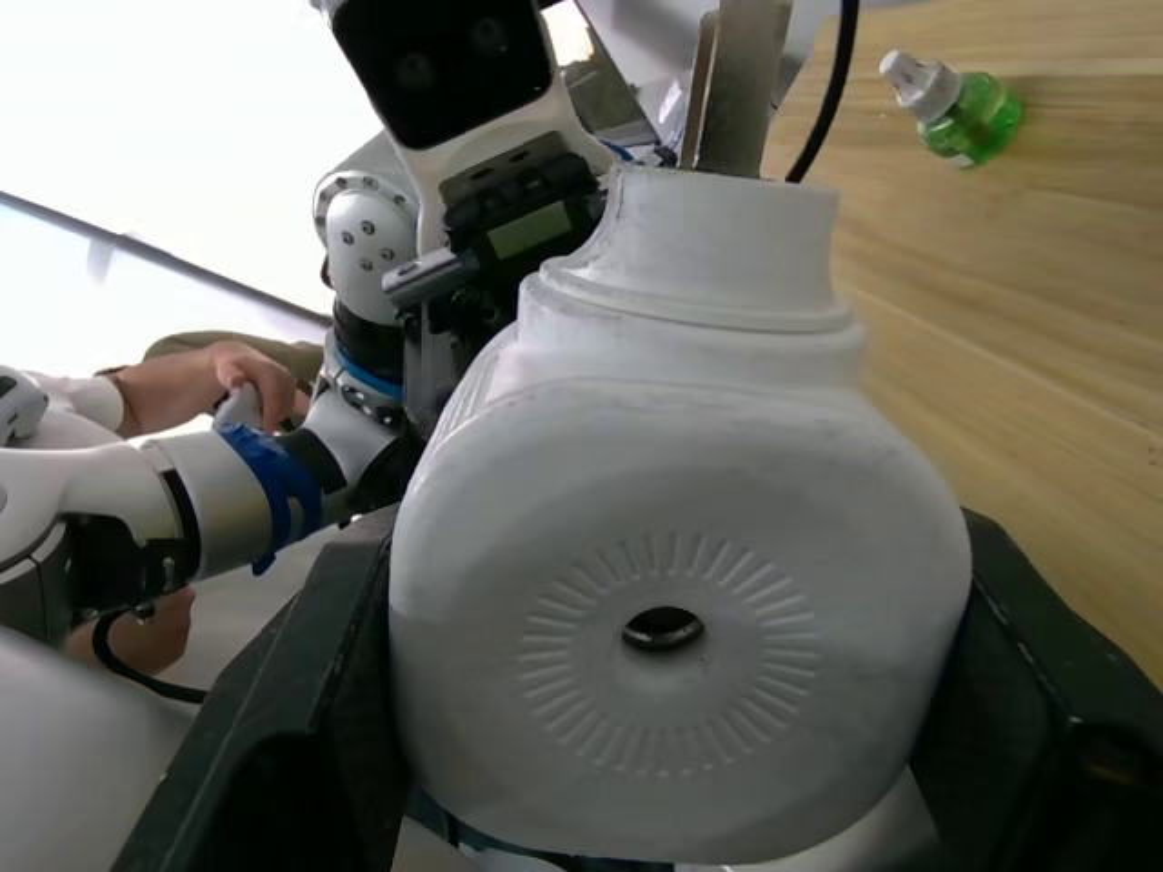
Operator: What is the maximum extent of the capless green bottle?
Robot: Roughly 8.1 cm.
Operator: what depth is the capless green bottle at
Robot: Roughly 37.9 cm.
